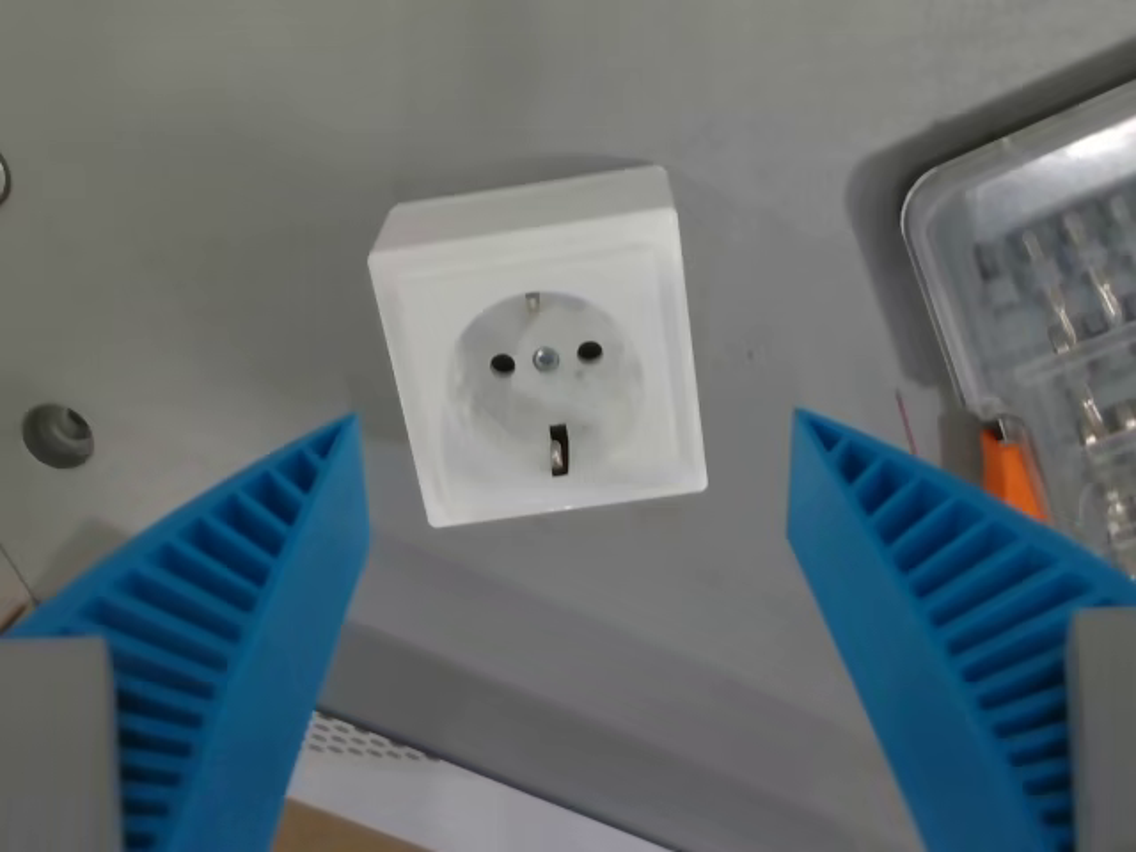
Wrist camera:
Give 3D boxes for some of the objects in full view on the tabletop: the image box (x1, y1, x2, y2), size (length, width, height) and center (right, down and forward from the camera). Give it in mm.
- white power socket: [369, 167, 706, 527]; [61, 60, 50]; [-5, -20, 238] mm

